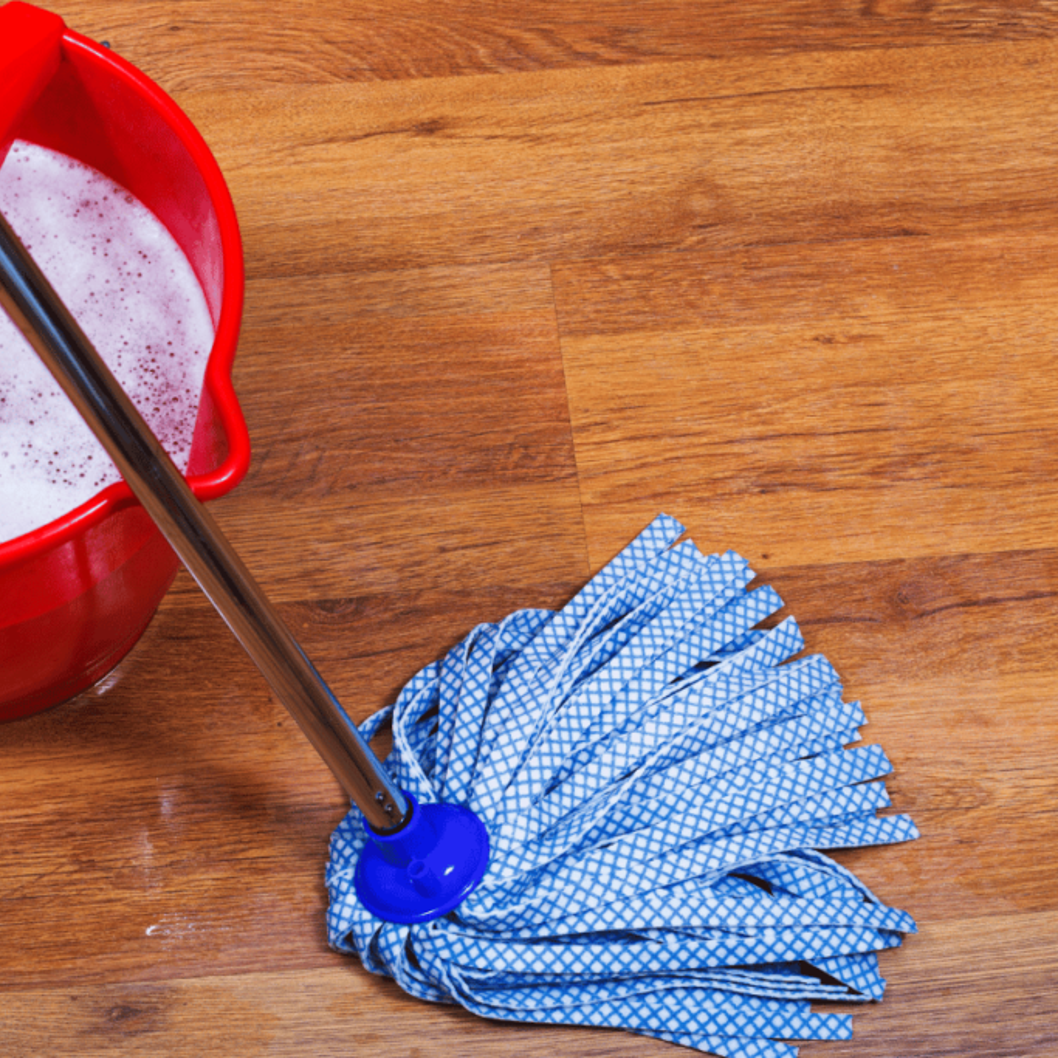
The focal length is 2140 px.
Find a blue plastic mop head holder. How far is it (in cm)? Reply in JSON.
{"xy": [423, 863], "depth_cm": 95.2}
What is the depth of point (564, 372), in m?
1.101
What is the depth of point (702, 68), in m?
1.167
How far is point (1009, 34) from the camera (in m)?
1.183
